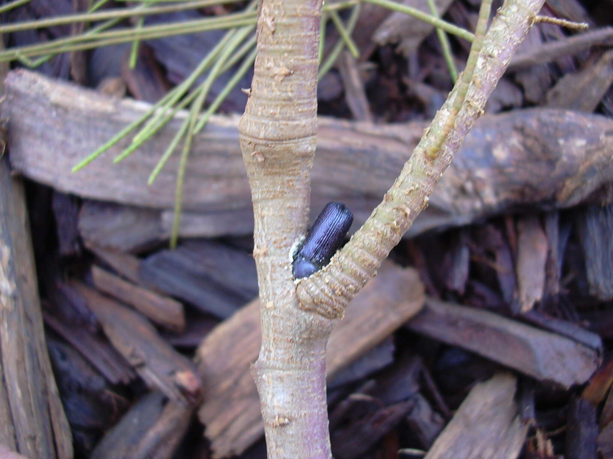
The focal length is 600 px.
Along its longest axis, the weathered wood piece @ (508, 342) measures four centimetres.
